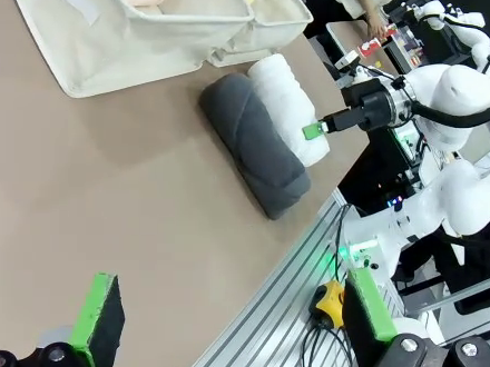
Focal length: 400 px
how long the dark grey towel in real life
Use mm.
That's around 208 mm.

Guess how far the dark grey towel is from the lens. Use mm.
Roughly 564 mm.

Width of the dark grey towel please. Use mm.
71 mm or so.

